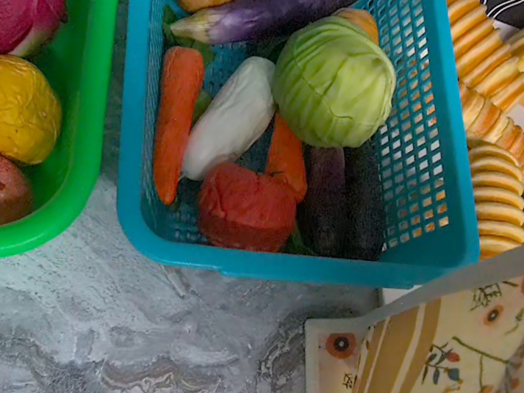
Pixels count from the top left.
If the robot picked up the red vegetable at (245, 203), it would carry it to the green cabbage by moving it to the right in the frame.
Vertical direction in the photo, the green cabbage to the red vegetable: down.
